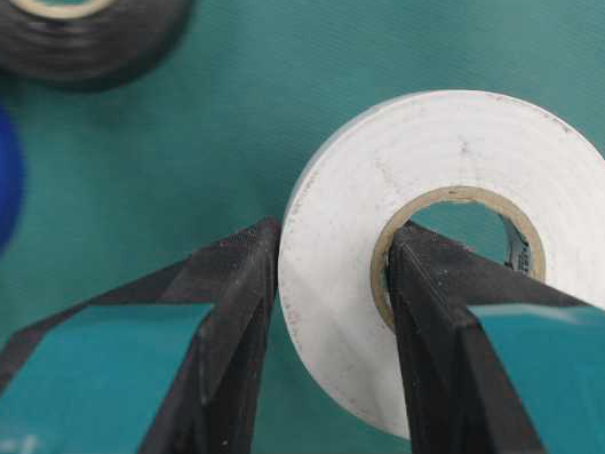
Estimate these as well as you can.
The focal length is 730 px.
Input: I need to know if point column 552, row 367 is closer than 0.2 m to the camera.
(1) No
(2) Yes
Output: 2
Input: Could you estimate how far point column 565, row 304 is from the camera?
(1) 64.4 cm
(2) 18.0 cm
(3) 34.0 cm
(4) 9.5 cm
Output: 4
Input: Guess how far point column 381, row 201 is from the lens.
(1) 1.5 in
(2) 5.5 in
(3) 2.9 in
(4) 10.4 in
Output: 2
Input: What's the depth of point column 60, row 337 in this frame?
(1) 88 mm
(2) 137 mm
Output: 1
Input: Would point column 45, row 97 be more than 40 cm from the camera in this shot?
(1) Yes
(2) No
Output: 2
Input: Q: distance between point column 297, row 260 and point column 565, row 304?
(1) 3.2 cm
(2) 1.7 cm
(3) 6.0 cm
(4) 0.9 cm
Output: 3
